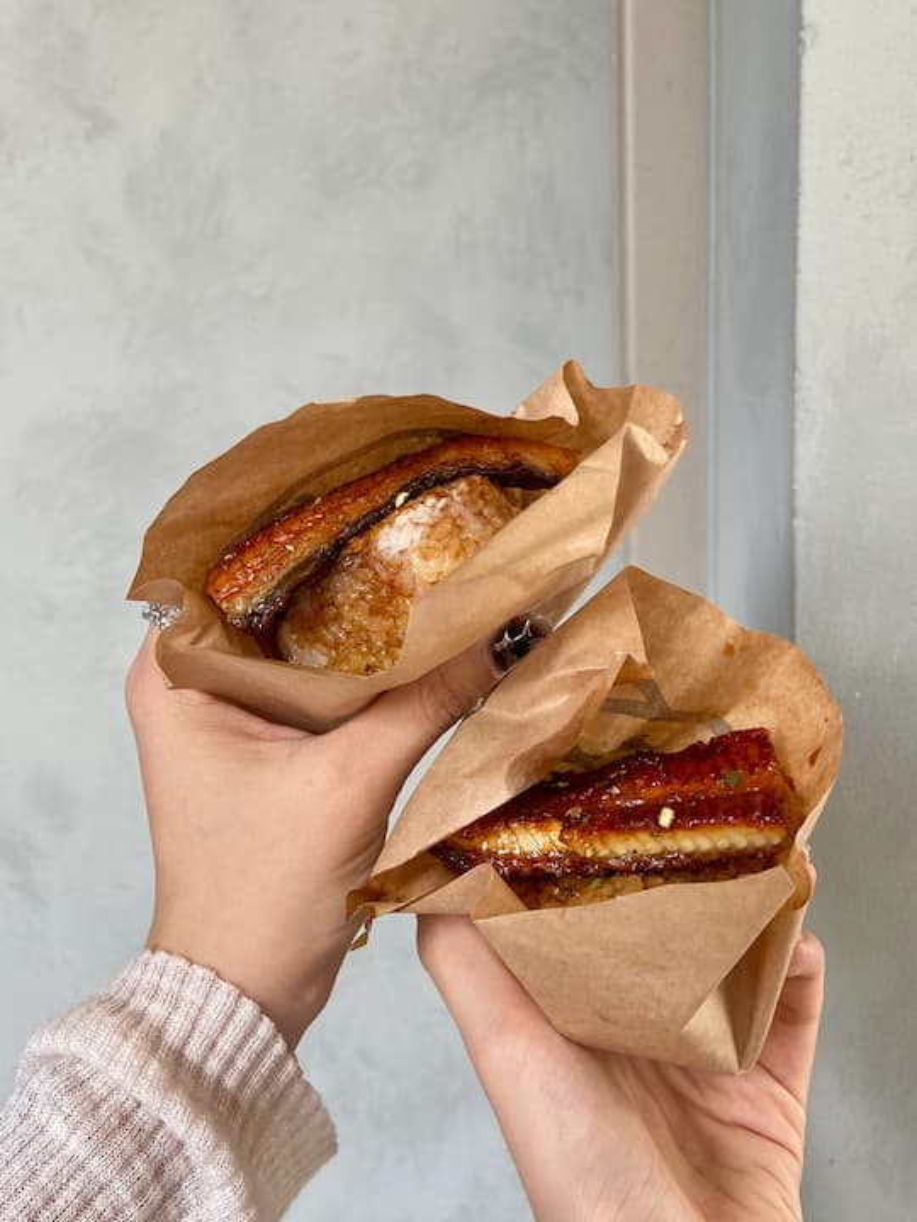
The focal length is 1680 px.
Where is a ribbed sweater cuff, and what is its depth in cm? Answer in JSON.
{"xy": [201, 1073], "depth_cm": 50.2}
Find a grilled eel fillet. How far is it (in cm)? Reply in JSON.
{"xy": [360, 510], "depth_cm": 48.0}
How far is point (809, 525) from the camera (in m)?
0.587
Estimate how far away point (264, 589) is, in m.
0.478
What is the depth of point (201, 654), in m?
0.461
